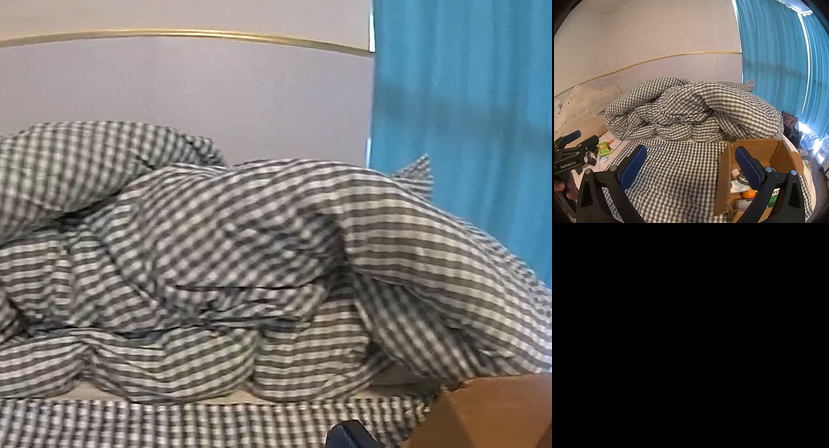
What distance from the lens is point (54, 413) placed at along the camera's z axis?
0.518m

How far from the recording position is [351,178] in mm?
558

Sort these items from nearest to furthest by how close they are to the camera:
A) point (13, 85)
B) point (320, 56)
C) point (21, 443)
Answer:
point (21, 443) < point (13, 85) < point (320, 56)

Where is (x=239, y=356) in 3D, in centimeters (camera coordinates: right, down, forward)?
(-4.8, 18.7, 61.2)

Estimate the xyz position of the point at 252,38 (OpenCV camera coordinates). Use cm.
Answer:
(-4.1, -59.4, 133.9)

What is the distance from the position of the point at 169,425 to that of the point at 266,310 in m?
0.207

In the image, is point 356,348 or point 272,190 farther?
point 356,348

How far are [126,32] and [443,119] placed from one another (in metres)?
1.193

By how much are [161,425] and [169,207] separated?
297mm

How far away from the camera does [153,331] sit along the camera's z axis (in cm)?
61.9

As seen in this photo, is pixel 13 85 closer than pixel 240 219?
No

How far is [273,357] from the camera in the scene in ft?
2.079

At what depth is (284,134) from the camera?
1.458m

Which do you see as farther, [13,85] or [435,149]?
[435,149]

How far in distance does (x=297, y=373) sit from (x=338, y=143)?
3.370 feet

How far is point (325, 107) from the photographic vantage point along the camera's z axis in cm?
146.5

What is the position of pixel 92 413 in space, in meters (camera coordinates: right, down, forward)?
(-0.245, 0.264, 0.538)

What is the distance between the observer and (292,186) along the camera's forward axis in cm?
55.6

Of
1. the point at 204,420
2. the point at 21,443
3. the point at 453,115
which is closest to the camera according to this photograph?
the point at 21,443

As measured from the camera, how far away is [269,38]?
1.354 metres

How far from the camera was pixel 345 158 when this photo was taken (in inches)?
60.29

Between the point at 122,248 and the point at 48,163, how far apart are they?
0.510ft

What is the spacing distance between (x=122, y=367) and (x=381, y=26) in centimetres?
143.8
